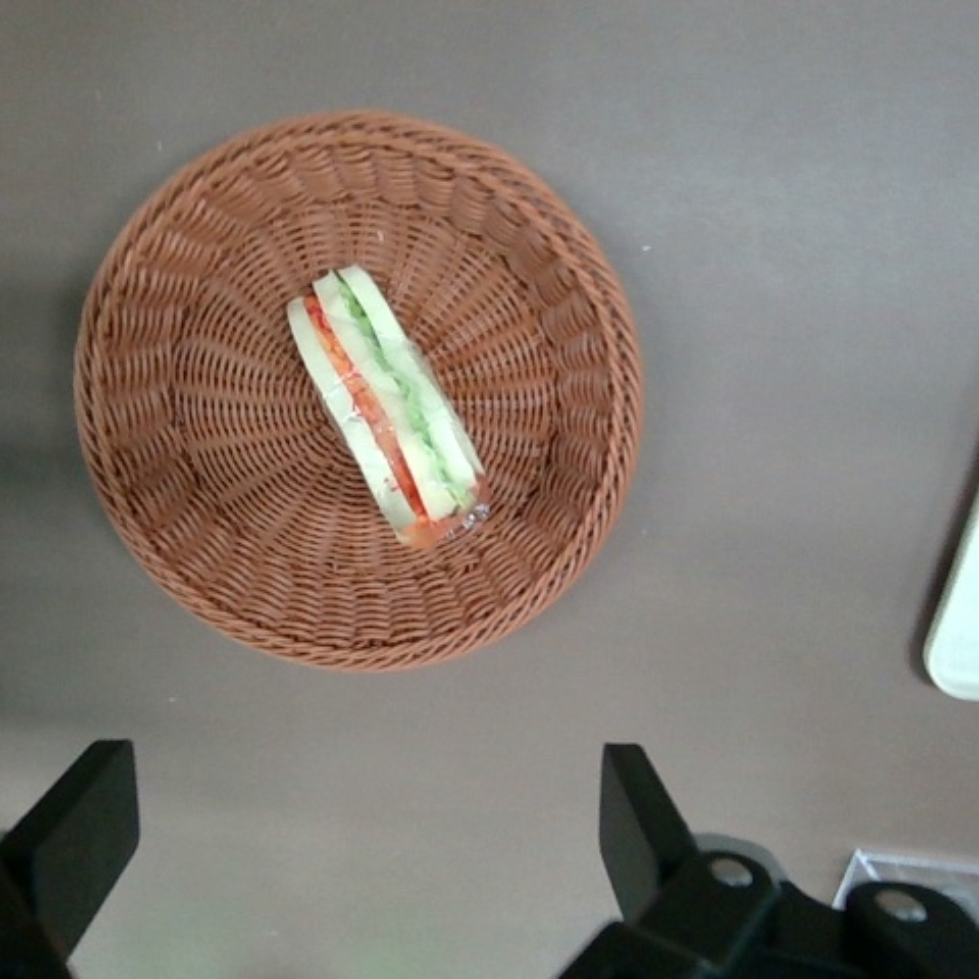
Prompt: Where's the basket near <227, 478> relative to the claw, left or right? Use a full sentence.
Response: The lateral correction needed for the basket near <227, 478> is to the left.

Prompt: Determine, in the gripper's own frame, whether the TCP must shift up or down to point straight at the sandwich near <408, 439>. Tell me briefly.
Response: Move up.

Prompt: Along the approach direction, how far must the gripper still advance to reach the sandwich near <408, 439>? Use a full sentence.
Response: Measured along the approach axis, the fingertips are short of the sandwich near <408, 439> by 20.7 centimetres.

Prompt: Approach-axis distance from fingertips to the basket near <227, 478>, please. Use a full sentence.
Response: Only counting the approach direction, the basket near <227, 478> is forward of the fingertip plane by 30.9 centimetres.

